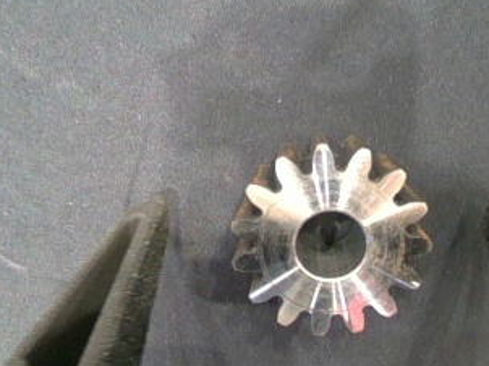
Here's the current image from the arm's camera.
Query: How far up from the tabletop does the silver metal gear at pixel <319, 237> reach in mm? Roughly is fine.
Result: 25
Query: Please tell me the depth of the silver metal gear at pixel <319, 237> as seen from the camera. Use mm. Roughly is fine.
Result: 117
